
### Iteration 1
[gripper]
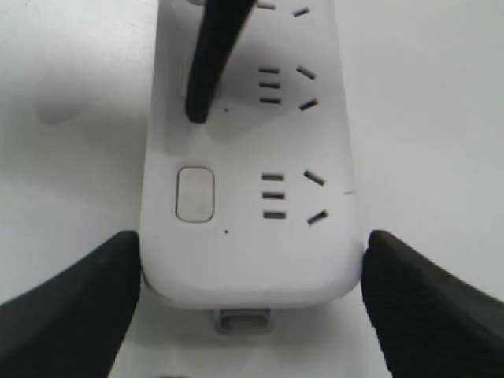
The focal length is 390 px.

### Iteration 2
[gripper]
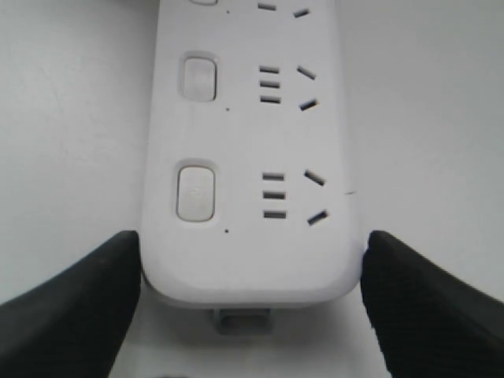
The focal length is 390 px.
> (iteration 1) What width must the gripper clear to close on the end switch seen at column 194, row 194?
About 1.1cm
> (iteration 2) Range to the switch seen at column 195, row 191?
About 10.7cm
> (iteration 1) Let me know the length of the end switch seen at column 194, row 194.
About 1.7cm
